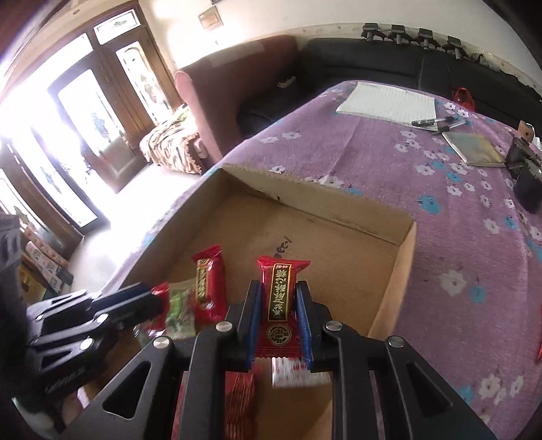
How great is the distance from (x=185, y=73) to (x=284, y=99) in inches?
23.74

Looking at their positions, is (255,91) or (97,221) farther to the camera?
(97,221)

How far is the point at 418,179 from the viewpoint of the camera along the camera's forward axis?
0.194 m

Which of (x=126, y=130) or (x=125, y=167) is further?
(x=125, y=167)

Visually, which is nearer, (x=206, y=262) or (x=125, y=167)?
(x=206, y=262)

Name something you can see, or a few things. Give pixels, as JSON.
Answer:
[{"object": "glass doors", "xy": [78, 142]}]

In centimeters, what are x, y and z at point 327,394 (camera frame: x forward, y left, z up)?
(10.4, -3.4, -10.8)

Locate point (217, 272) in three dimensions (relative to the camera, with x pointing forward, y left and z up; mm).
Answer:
(166, 49, -33)

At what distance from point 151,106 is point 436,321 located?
10.985 ft

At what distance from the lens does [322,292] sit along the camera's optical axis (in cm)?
15.1

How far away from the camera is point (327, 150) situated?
25.3 centimetres

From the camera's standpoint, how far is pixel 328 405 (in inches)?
3.88

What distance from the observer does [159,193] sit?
1766mm

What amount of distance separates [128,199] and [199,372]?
259.3 centimetres

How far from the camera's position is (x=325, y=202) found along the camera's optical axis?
177 millimetres

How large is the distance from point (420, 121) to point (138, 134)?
3.115 metres

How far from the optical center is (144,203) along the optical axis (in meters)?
1.772

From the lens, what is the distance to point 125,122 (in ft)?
6.369
